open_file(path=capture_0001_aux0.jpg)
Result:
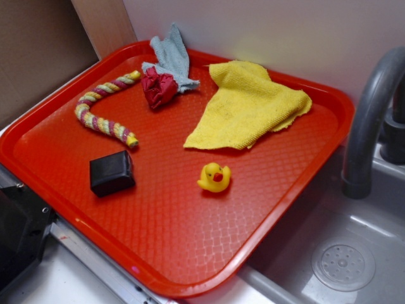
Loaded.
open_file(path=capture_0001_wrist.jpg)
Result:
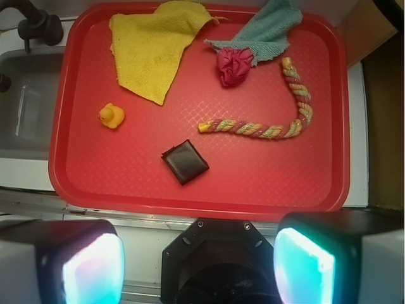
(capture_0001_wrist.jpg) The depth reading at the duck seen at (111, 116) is 277 mm.
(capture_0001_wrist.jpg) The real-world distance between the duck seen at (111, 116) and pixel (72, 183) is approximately 114 mm.
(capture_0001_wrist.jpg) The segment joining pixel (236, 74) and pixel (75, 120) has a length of 241 mm.
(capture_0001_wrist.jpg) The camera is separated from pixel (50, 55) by 317 mm.
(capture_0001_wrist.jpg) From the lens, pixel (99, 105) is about 304 mm away.
